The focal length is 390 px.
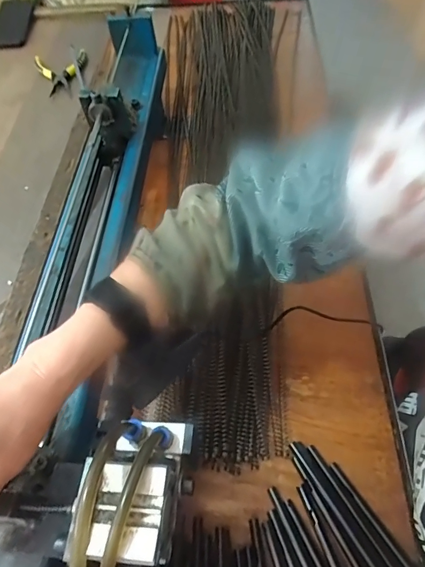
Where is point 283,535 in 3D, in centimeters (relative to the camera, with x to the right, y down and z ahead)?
(6.4, 22.7, 34.8)

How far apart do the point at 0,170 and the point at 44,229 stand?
0.194 m

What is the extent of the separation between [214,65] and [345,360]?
0.638 meters

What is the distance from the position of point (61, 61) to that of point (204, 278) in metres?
0.748

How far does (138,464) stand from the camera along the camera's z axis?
25.2cm

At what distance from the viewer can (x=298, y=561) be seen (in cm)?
33.8

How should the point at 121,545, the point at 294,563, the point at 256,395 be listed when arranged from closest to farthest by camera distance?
the point at 121,545 < the point at 294,563 < the point at 256,395

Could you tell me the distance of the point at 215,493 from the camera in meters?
0.376

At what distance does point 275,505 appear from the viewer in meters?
0.360

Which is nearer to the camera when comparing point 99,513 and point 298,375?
point 99,513

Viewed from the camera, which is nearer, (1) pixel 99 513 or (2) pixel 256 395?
(1) pixel 99 513

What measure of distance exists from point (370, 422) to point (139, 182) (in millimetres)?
405

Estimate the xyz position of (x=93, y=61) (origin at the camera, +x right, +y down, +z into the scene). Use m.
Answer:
(-0.251, -0.470, 0.819)

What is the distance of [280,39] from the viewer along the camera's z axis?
0.843 metres

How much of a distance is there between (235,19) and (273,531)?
0.971 meters

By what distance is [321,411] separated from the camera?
1.341 ft

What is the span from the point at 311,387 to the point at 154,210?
0.338 m

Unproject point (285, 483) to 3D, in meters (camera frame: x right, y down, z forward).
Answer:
(0.071, 0.194, 0.375)

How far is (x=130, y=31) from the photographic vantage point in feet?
1.962

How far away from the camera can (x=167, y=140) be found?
64.8 centimetres

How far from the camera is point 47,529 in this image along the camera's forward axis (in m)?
0.288

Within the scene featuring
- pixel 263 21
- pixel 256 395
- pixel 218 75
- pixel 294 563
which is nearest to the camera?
pixel 294 563

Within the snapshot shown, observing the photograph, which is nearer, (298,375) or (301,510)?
(301,510)
